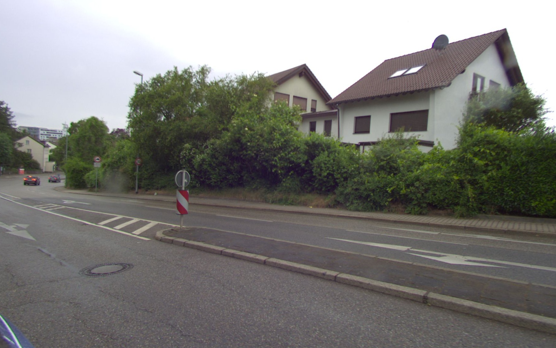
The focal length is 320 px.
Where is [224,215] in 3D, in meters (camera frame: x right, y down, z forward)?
(-2.32, 1.75, 13.89)

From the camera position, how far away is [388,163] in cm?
1441

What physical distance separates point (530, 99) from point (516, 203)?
555 cm

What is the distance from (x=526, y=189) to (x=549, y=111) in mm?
5749

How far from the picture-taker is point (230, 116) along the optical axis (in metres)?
20.4

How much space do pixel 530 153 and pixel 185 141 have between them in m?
18.9

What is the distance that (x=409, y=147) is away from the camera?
1585 centimetres

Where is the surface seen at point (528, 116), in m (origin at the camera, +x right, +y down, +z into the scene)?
(11.02, -2.45, 14.62)

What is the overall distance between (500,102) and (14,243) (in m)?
17.8

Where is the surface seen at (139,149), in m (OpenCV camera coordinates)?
(-10.65, -1.80, 24.20)

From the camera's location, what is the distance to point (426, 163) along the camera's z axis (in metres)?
14.1

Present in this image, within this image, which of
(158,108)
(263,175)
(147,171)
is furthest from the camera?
(147,171)

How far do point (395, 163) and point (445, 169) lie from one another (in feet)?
6.91

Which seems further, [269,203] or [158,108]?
[158,108]

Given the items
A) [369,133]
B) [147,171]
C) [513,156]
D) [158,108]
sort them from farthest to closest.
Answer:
1. [147,171]
2. [369,133]
3. [158,108]
4. [513,156]

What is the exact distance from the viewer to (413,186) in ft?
43.6

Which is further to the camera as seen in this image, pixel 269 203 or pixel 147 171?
pixel 147 171

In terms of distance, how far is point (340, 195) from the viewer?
15.4m

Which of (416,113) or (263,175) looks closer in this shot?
(263,175)

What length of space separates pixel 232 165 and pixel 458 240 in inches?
506

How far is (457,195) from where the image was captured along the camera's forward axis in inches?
485

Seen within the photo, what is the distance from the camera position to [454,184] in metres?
12.2

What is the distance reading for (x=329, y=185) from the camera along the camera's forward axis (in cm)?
1652
